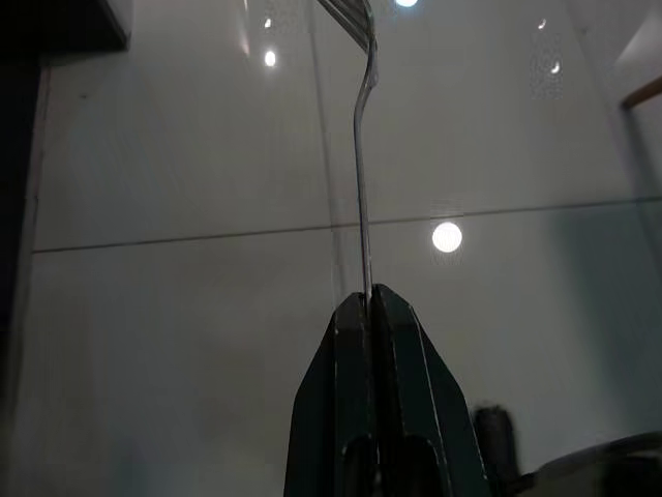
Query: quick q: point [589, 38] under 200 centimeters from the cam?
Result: Yes
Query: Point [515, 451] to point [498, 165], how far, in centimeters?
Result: 51.1
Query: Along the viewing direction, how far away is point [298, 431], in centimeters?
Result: 7.1
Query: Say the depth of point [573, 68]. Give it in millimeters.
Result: 935
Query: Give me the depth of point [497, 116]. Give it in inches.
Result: 33.9
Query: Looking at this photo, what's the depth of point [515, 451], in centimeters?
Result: 63.3
